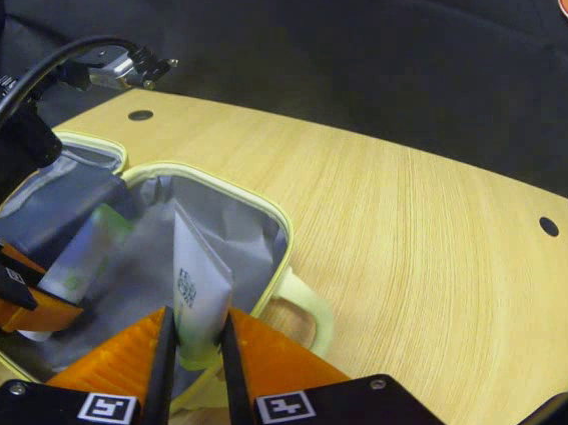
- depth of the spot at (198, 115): 603 mm
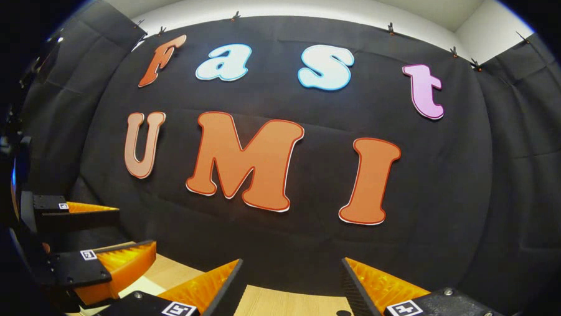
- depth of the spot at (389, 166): 548 mm
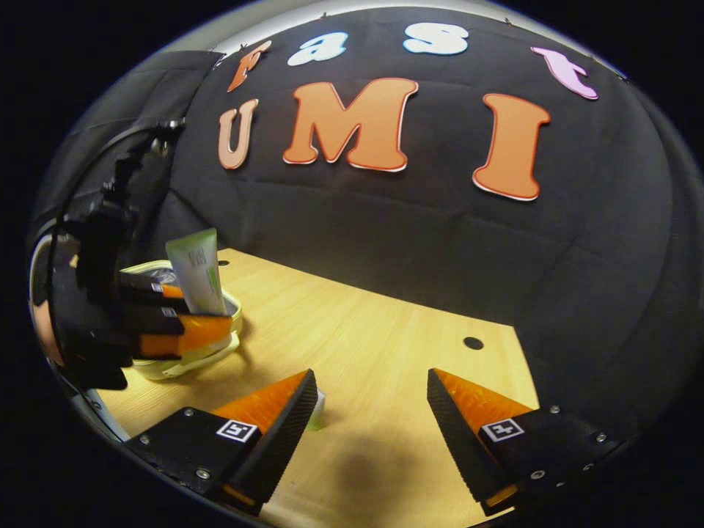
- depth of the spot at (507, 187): 446 mm
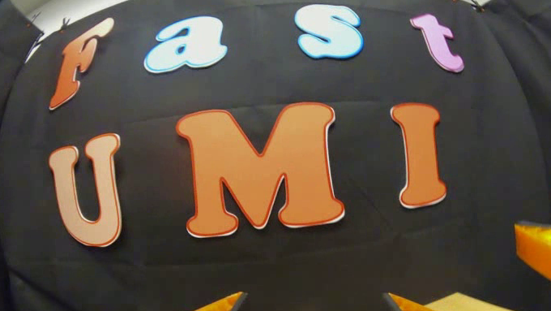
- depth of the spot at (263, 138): 537 mm
